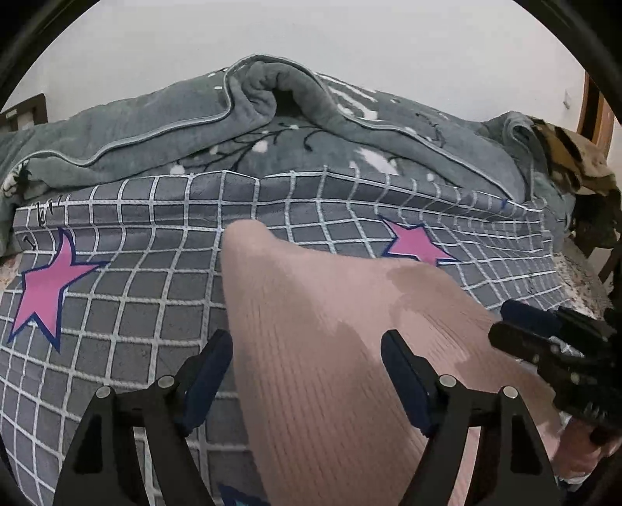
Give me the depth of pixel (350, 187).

approximately 0.289 metres

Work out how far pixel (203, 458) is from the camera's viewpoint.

approximately 0.104 metres

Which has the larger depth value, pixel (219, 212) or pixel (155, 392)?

pixel (219, 212)

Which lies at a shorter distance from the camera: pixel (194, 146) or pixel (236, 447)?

pixel (236, 447)

